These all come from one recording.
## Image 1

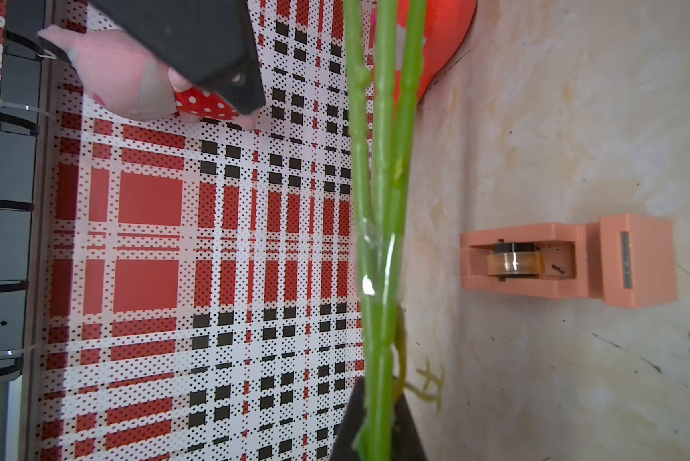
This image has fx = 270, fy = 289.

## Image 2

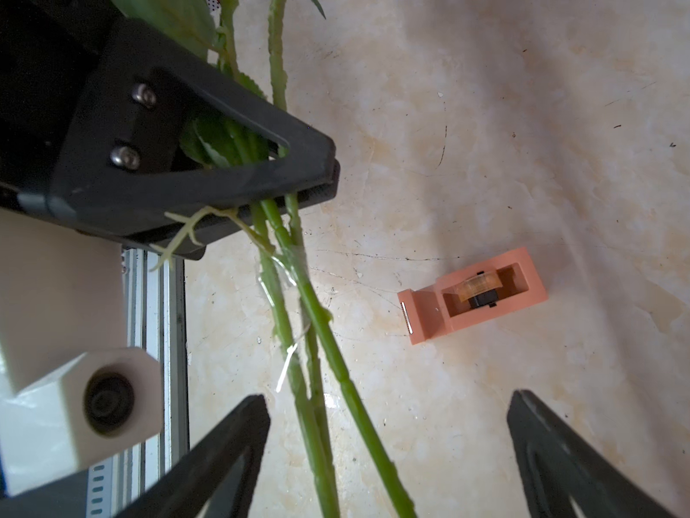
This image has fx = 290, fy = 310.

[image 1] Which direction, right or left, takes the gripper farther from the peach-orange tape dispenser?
Left.
